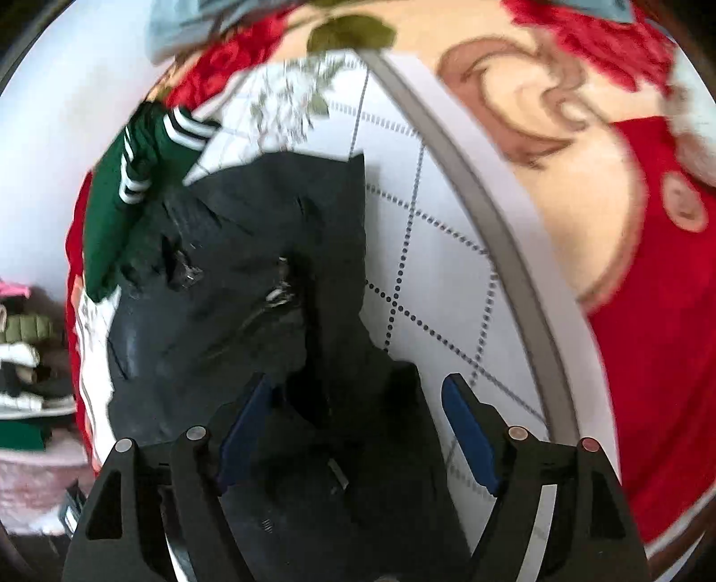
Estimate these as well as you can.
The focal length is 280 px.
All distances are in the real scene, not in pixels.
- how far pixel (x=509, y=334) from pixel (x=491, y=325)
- 1.0 cm
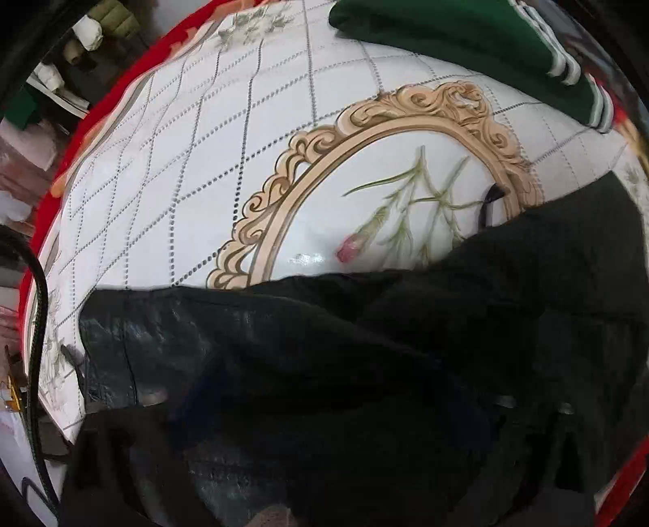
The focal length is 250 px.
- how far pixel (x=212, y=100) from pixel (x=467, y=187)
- 24.3 cm
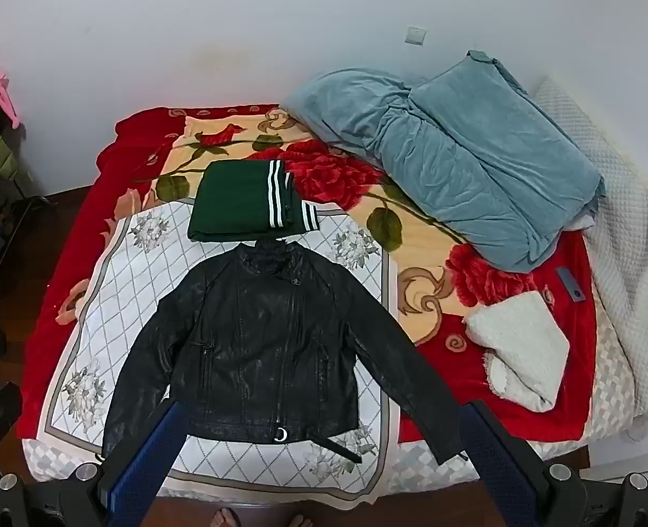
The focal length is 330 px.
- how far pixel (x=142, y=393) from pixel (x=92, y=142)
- 149.0 cm
